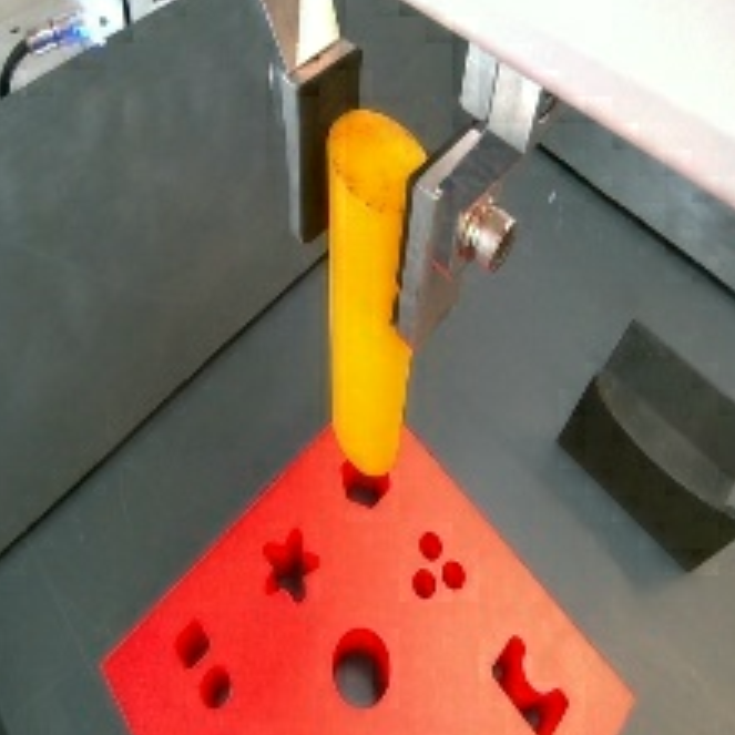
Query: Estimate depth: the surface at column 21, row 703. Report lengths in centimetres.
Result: 33.4 centimetres
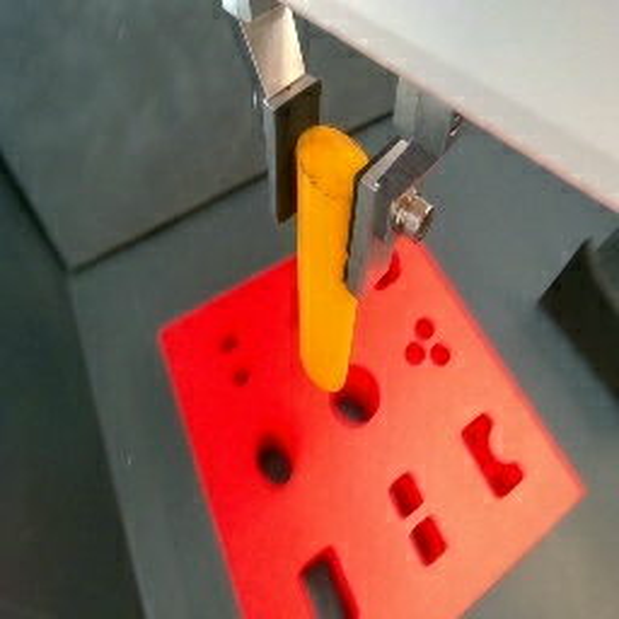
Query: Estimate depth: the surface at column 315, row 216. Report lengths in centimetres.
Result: 13.2 centimetres
